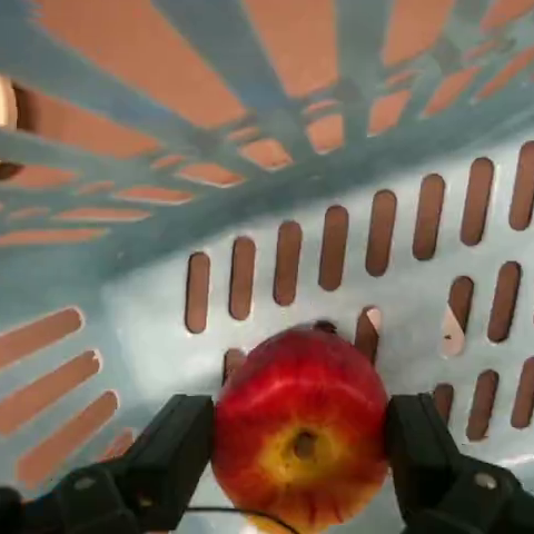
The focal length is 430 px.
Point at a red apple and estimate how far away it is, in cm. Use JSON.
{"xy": [299, 453], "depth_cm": 12.9}
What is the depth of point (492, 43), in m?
0.095
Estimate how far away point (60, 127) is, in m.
0.185
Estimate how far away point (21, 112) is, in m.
0.184
